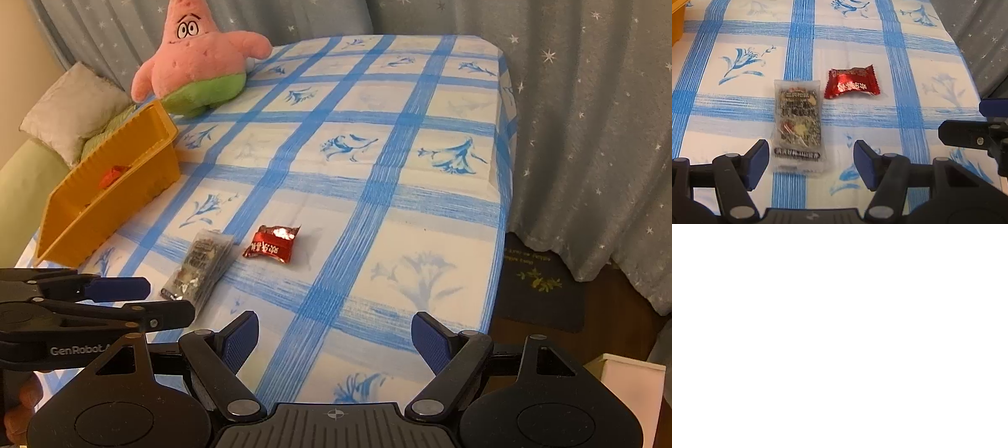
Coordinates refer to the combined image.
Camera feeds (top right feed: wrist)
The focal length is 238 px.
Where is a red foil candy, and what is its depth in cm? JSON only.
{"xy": [852, 84], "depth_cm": 22.8}
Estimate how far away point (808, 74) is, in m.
0.249
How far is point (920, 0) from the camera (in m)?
0.348
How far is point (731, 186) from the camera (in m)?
0.072
